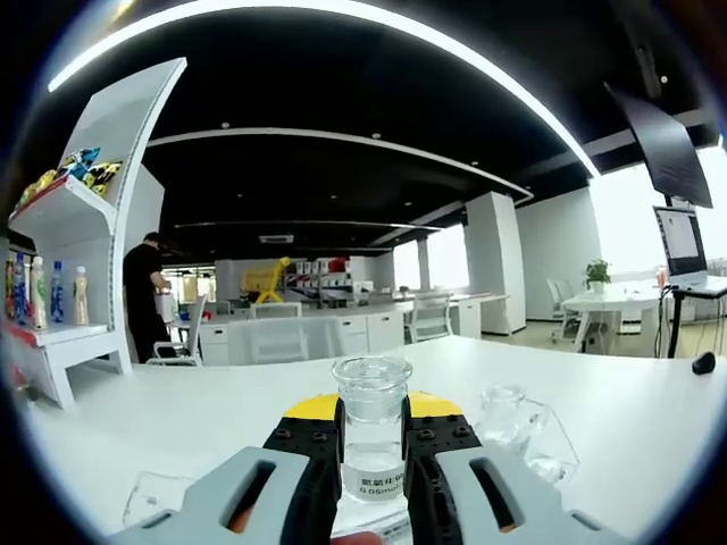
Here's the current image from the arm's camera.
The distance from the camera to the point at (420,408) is 3.1 inches.
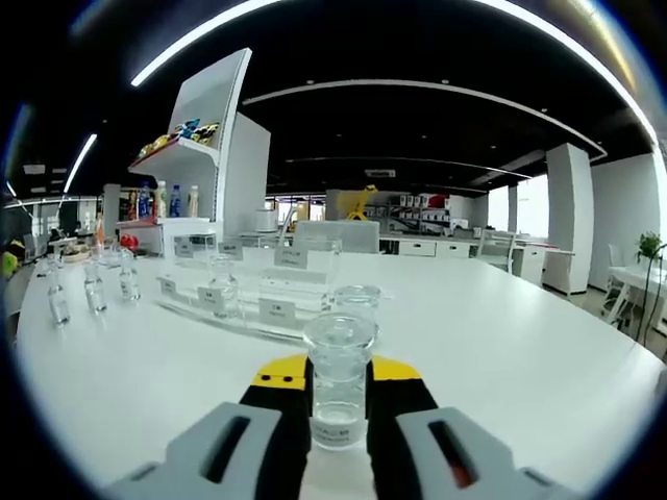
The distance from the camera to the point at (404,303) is 15.6 inches.
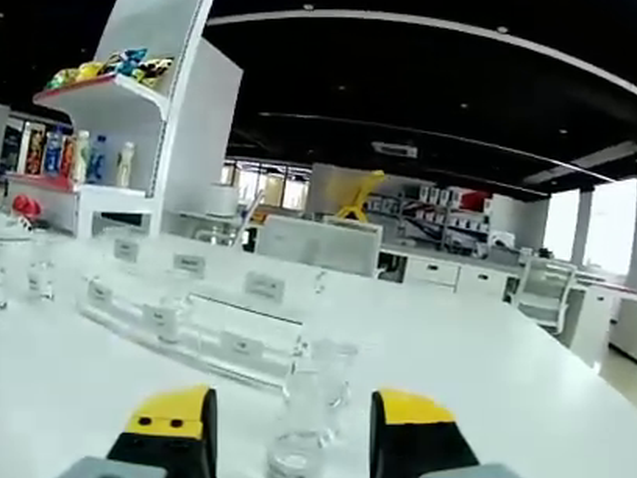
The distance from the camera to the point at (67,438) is 6.3 inches.
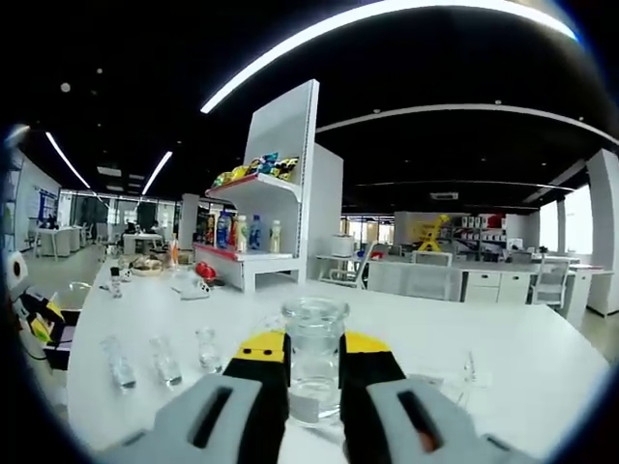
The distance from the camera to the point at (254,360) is 2.9 inches.
